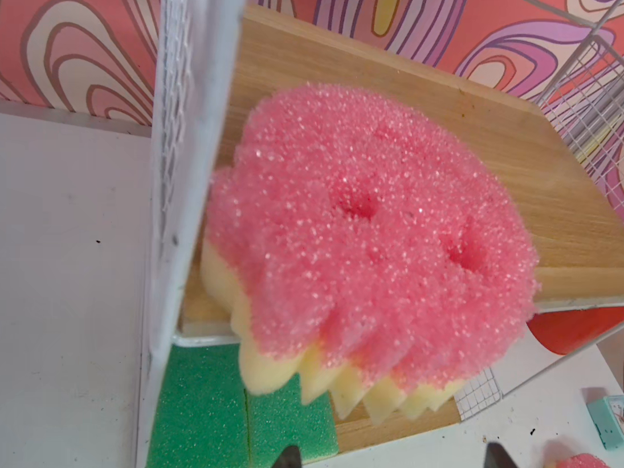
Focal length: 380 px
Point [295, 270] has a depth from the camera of 8.9 centimeters.
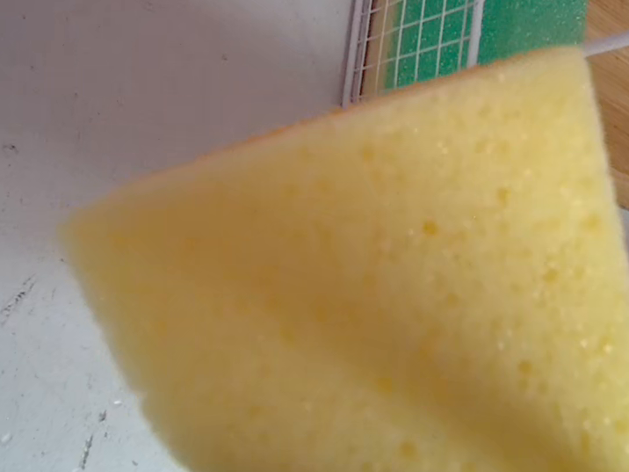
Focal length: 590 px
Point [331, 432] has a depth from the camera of 8.1 centimeters.
